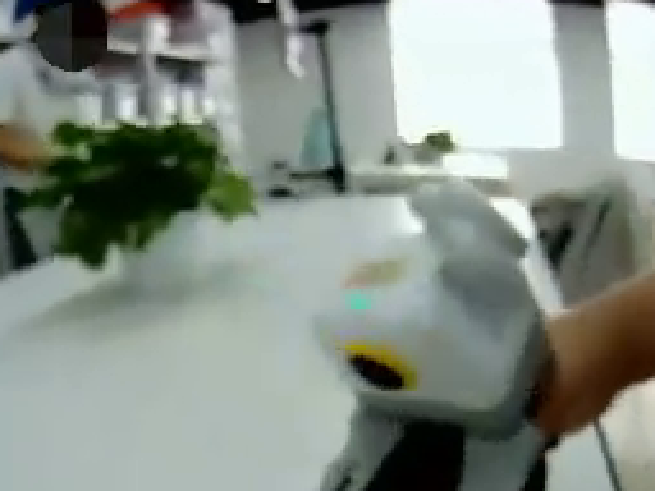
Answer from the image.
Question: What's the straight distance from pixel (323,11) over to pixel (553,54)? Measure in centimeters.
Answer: 227.4

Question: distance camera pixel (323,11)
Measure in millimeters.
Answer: 5311

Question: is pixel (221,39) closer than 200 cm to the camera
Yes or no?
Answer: no

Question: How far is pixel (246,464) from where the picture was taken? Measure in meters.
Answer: 0.360

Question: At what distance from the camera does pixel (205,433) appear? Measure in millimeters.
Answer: 404

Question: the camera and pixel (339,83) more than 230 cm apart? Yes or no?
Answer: yes

